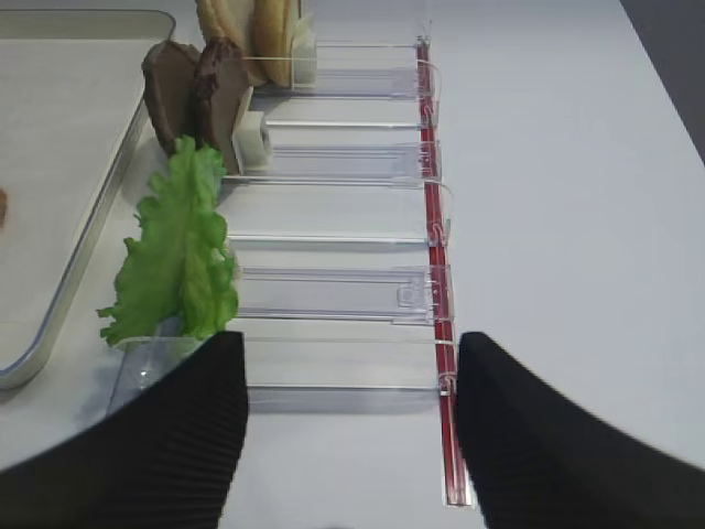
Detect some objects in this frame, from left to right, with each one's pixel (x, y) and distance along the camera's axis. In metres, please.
1. white metal tray: [71, 82]; 0.470 m
2. green lettuce leaf: [182, 263]; 0.274 m
3. bread bun slice: [232, 20]; 0.398 m
4. bread bun slice: [274, 21]; 0.407 m

